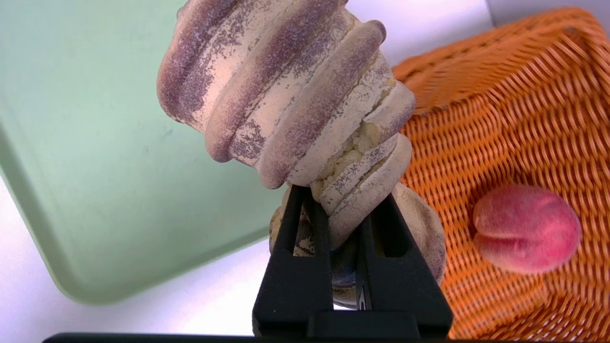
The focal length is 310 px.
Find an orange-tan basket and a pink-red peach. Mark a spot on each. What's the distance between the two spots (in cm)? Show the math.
Orange-tan basket: at (514, 119), depth ~ 28.1 cm
Pink-red peach: at (524, 229), depth ~ 22.6 cm
Gap in the image plane ~ 9.6 cm
Depth gap = 28.1 - 22.6 = 5.5 cm
Total distance = sqrt(gap in the image plane**2 + depth gap**2) = sqrt(9.6**2 + 5.5**2) = 11.1 cm
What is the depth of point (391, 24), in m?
0.28
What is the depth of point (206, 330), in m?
0.26
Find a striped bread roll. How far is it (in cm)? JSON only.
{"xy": [295, 91], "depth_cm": 7.9}
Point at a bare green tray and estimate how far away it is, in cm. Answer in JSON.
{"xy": [96, 142], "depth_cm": 23.7}
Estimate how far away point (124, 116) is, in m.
0.24
